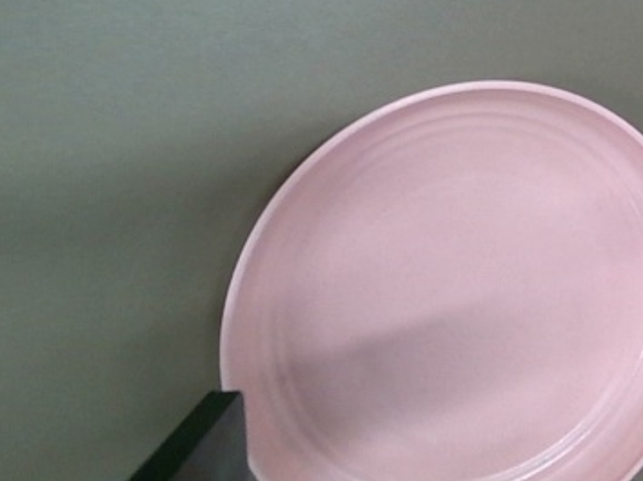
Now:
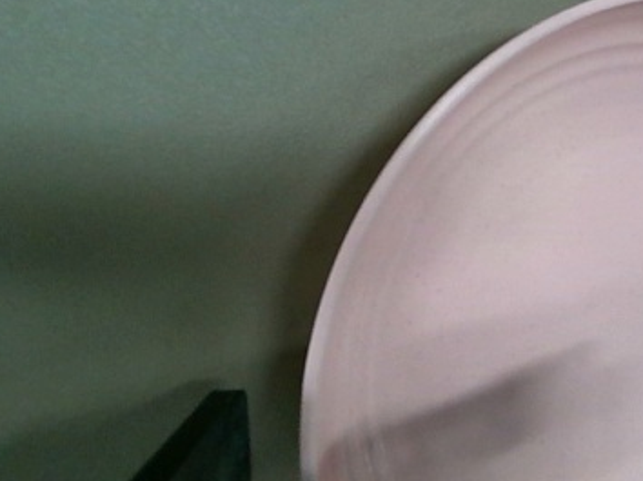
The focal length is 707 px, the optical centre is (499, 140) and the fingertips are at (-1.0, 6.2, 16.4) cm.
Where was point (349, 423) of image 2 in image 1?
[263, 365]
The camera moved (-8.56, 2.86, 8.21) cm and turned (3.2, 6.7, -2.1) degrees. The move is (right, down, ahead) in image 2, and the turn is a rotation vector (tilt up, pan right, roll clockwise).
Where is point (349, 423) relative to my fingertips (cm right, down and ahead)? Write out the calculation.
Same point in image 1: (263, 365)
Lens distortion: small
Without the rotation = (263, 365) rotated by (-3.2, -6.7, 2.1) degrees = (151, 411)
Parallax in x = 151 - 349 = -198 px
Pixels from centre = 151 - 499 = -348 px
Depth = (focal length * move right - pixels from centre * move ahead) / parallax = (707 * (-8.56) - (-348) * 8.21) / (-198) = (-6051.92 - (-2857.08)) / (-198) = -3194.84 / (-198) = 16.1 cm
Right of the camera = (x - centre x) * depth / focal length = (349 - 499) * 16.1 / 707 = -3.4 cm
Down from the camera = (y - centre y) * depth / focal length = (423 - 140) * 16.1 / 707 = 6.4 cm
Offset = (right, down, depth) - fingertips = (-3.4, 6.4, 16.1) - (-1.0, 6.2, 16.4) = (-2.4, 0.2, -0.3) cm
Between the fingers? maybe
